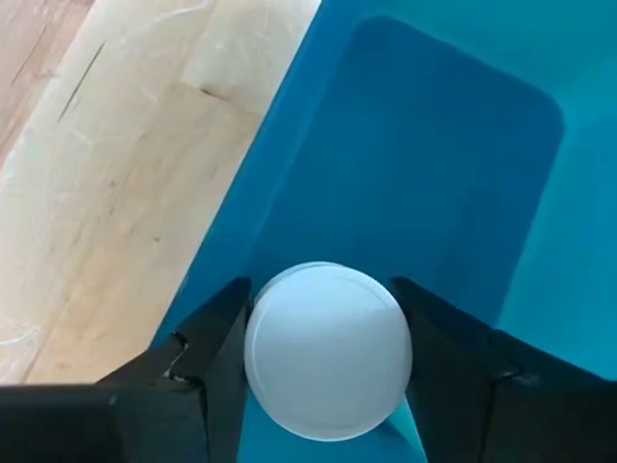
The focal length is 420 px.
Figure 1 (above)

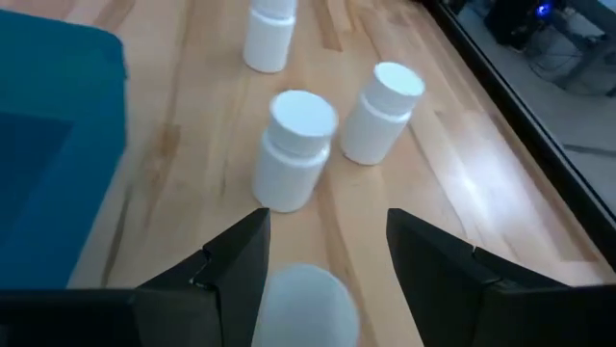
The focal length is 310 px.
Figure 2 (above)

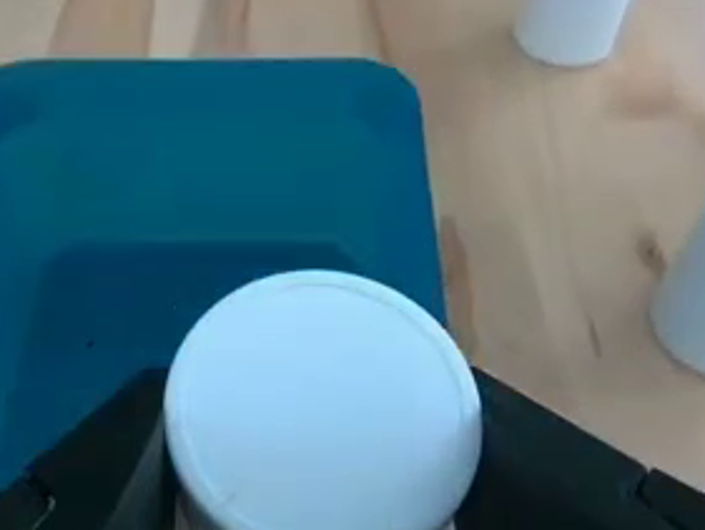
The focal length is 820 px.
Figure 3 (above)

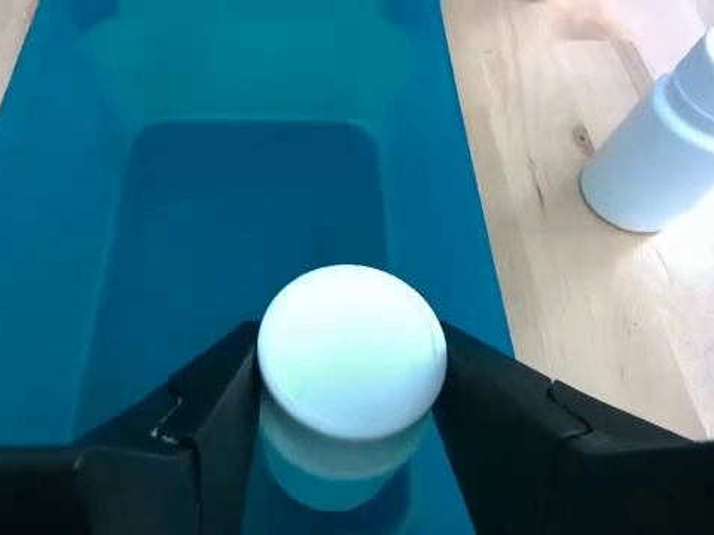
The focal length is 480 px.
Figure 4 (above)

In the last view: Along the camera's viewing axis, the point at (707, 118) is 6.3 inches out.
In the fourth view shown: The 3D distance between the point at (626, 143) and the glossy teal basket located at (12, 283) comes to 8.2 inches.
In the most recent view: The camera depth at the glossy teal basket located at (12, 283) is 4.7 inches.
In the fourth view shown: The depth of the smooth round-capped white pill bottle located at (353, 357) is 3.6 inches.
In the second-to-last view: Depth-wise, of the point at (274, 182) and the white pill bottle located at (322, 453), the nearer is the white pill bottle located at (322, 453).
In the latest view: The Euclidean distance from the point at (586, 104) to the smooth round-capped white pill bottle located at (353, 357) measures 8.2 inches.
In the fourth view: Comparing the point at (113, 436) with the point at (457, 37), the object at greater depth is the point at (457, 37).
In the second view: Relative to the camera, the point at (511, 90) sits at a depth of 14.4 inches.
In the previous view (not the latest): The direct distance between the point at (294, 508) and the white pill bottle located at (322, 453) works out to 0.3 inches.
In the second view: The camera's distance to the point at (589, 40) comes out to 102.2 inches.
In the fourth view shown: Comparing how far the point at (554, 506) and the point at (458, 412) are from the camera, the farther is the point at (458, 412).
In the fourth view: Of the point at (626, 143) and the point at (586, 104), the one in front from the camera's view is the point at (626, 143).
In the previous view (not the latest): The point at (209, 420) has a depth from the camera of 3.4 inches.
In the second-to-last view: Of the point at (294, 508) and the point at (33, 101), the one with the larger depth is the point at (33, 101).
